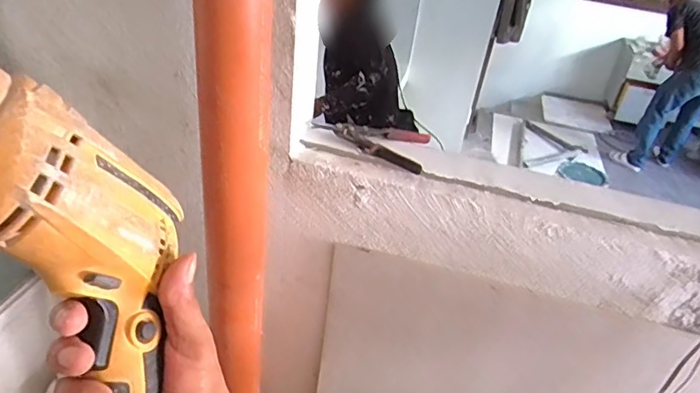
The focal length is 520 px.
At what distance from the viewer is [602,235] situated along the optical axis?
892 mm

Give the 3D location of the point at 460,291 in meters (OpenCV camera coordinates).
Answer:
(0.220, 0.189, 1.031)

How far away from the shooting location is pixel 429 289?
1.053 meters

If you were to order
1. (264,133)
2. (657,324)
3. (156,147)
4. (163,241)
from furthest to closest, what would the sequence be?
(156,147) → (657,324) → (264,133) → (163,241)

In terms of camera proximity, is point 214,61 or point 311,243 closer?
point 214,61

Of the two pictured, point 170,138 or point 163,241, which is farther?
point 170,138

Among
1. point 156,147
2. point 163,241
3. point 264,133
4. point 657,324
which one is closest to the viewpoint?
point 163,241

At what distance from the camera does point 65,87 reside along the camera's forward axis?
3.459 ft

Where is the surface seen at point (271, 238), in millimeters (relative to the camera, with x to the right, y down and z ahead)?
(-165, 88, 1090)

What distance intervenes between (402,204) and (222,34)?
440 mm

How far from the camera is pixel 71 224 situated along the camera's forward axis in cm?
26.1

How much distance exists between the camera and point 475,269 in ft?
3.244

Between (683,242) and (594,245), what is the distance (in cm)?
15.3

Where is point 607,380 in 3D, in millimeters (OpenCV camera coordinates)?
(518, 371, 1043)

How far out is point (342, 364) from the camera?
1229 millimetres

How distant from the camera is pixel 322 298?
3.749 ft

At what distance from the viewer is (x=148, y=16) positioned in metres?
0.891

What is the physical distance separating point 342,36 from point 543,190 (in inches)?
42.83

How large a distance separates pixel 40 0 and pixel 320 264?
28.28 inches

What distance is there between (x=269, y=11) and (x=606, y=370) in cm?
91.9

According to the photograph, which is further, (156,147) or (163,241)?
(156,147)

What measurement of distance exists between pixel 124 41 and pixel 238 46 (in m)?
0.339

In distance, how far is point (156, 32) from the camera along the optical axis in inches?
35.69
